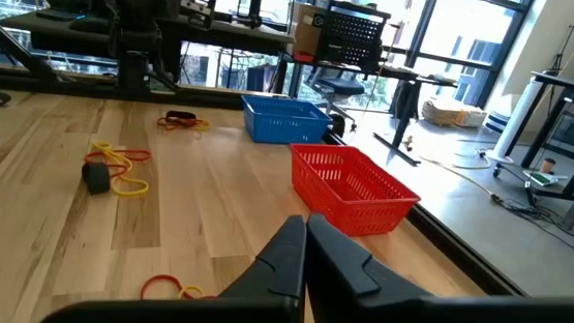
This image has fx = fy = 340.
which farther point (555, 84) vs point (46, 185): point (555, 84)
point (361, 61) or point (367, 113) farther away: point (367, 113)
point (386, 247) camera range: 38.7 centimeters
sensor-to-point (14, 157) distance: 39.7 centimeters
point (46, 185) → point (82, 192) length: 3.9 centimeters
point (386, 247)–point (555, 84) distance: 365.7 centimeters
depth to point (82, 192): 36.4 centimeters
